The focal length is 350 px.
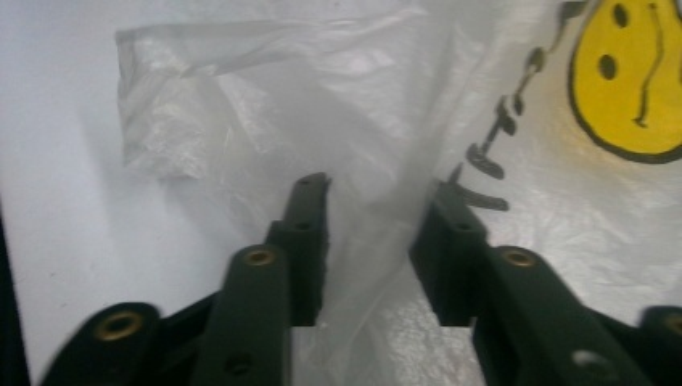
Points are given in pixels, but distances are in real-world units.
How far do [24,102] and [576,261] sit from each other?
10.16 inches

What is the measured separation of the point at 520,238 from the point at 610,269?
4.4 cm

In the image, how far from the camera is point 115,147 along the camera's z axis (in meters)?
0.164

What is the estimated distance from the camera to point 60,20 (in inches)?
6.28

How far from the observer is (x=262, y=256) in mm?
76

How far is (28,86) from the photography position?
0.157 metres

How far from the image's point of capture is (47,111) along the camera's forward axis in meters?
0.158

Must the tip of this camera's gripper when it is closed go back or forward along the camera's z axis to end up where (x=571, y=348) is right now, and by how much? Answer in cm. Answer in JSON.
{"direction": "back", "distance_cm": 6.1}

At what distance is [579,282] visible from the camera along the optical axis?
15.3 centimetres

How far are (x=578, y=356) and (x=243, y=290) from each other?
5.5 cm

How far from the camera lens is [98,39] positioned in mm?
162

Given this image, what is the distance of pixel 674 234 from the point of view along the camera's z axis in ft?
0.518

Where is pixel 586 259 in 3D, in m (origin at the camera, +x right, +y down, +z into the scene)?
(0.111, 0.030, 0.155)

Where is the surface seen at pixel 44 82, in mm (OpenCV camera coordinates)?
(-135, -51, 158)

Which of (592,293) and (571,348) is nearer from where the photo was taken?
(571,348)

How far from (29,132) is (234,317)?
165 mm

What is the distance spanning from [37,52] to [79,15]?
25 mm

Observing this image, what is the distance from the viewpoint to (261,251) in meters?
0.075

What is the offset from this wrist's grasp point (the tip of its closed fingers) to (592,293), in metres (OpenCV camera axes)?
(0.102, 0.035, 0.039)

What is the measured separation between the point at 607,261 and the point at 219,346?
0.568 feet

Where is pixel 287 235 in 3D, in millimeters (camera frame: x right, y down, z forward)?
(-12, 10, 80)
